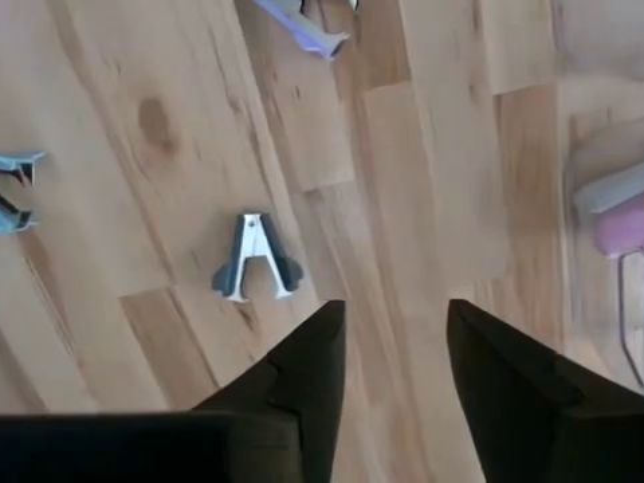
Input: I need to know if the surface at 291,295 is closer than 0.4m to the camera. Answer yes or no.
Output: Yes.
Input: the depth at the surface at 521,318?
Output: ~0.30m.
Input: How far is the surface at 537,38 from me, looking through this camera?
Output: ~0.24m.
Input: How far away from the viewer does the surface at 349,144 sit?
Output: ~0.26m.
